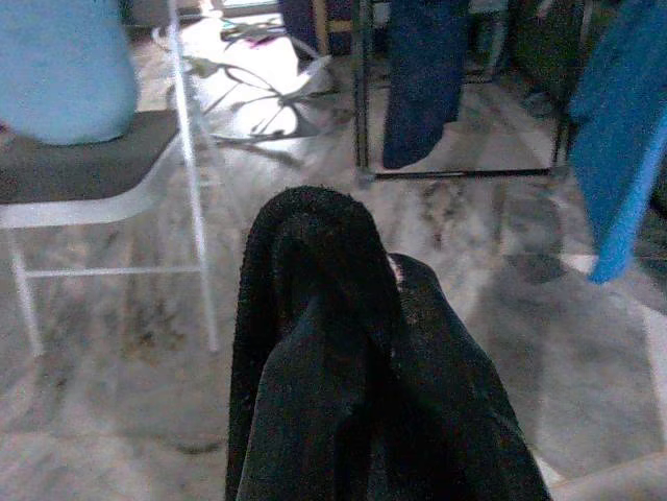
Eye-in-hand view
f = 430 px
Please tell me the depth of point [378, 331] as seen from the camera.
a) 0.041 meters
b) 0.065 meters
b) 0.065 meters

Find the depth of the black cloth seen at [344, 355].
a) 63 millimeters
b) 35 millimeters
a) 63 millimeters

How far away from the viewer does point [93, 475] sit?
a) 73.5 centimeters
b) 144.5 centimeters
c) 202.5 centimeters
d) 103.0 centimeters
a) 73.5 centimeters

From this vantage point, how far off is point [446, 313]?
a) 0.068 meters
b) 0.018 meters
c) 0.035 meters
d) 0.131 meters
a) 0.068 meters

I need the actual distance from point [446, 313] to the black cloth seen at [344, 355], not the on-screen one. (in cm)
1.8 centimeters.

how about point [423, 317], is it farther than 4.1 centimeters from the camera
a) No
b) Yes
b) Yes

